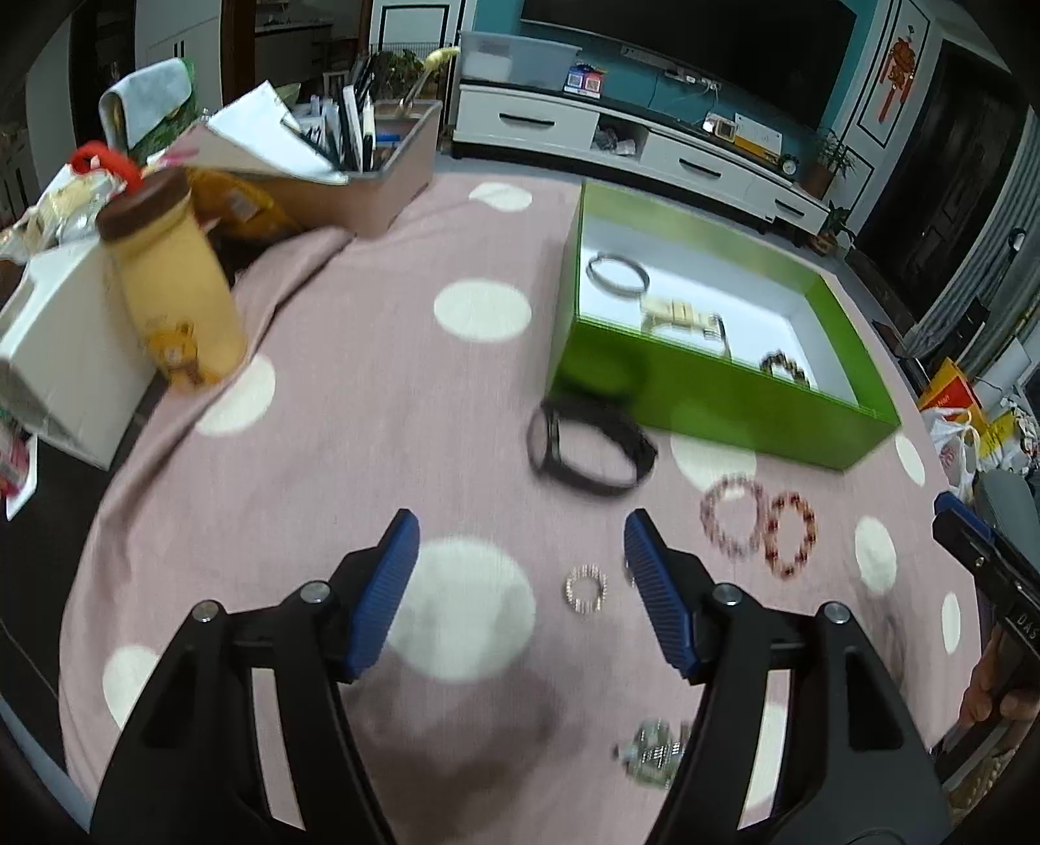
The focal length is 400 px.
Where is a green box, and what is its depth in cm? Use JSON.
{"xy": [673, 385], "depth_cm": 21.1}
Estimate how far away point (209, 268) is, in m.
0.17
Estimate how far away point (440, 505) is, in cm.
19.7
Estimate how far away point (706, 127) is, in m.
1.50
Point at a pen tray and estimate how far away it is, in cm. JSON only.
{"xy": [370, 201], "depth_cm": 29.1}
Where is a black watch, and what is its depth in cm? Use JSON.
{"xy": [644, 453], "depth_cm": 22.1}
